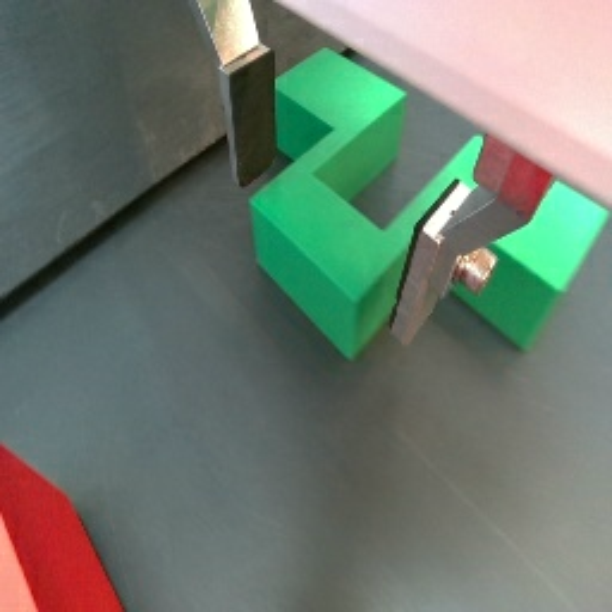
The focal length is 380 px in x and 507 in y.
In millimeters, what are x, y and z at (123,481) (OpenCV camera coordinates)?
(-64, 48, 136)

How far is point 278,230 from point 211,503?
0.082 m

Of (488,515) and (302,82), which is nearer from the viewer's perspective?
(488,515)

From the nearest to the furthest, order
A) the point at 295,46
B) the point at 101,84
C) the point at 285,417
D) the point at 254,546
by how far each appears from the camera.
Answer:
1. the point at 254,546
2. the point at 285,417
3. the point at 101,84
4. the point at 295,46

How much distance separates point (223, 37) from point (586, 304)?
0.177m

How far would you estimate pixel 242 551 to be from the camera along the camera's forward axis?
4.90 inches

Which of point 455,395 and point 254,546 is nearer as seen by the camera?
point 254,546

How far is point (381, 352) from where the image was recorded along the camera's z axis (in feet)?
0.520

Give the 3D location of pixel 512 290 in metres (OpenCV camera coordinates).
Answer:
(0.085, -0.005, 0.148)

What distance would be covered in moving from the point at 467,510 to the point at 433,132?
0.170 meters

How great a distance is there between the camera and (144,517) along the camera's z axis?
0.130m

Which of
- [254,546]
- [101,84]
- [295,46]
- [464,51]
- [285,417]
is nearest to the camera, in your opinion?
[464,51]

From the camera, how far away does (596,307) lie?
16.6 centimetres

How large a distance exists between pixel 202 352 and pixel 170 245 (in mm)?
55

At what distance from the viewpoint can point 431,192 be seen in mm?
160

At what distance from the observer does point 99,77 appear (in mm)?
187

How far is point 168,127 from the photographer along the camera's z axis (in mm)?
205

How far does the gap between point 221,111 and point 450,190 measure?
6.15 inches

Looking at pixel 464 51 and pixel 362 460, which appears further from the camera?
pixel 362 460

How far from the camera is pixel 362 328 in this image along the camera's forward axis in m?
0.150

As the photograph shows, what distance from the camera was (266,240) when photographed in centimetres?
16.6

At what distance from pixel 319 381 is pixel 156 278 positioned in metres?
0.089

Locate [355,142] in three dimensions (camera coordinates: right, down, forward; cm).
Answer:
(2.8, -6.1, 18.3)
